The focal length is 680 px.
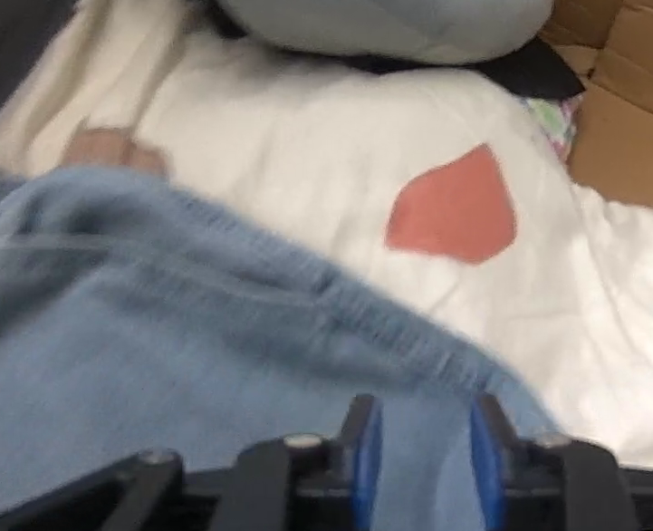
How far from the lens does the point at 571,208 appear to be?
13.40 inches

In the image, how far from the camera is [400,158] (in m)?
0.312

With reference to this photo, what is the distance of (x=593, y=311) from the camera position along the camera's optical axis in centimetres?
31.7

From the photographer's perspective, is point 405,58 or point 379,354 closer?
point 379,354

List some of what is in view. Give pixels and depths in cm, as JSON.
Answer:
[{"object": "denim shorts", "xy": [175, 340], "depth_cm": 24.1}]

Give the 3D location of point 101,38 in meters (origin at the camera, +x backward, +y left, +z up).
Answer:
(-0.326, 0.121, 0.117)

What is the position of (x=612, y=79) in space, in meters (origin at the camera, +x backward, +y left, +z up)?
(-0.512, -0.237, 0.157)

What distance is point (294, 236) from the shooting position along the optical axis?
0.293 metres

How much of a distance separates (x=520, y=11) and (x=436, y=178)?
13.0 centimetres

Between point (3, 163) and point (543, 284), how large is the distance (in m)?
0.270

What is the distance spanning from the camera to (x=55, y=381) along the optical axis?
0.219 meters

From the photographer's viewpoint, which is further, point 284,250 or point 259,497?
point 284,250

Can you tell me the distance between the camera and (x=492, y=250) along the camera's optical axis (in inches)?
12.19

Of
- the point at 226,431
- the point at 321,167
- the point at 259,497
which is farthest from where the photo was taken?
the point at 321,167

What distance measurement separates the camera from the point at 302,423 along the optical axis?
0.807 feet

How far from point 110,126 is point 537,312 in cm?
22.2

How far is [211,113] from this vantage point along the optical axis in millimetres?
315

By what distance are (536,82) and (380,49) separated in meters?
0.129
